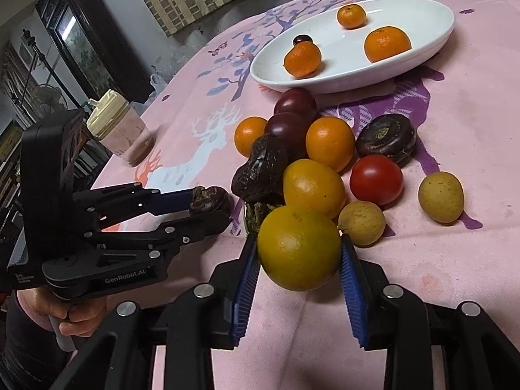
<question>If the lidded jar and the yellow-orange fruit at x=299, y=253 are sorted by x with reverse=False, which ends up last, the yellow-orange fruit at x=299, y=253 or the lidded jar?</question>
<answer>The yellow-orange fruit.</answer>
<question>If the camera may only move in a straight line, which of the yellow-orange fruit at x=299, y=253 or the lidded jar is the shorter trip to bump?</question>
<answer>The yellow-orange fruit.</answer>
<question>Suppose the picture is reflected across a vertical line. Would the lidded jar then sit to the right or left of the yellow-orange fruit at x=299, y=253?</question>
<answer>Right.</answer>
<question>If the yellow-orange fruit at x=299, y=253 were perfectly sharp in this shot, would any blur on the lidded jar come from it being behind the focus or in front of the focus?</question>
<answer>Behind the focus.</answer>
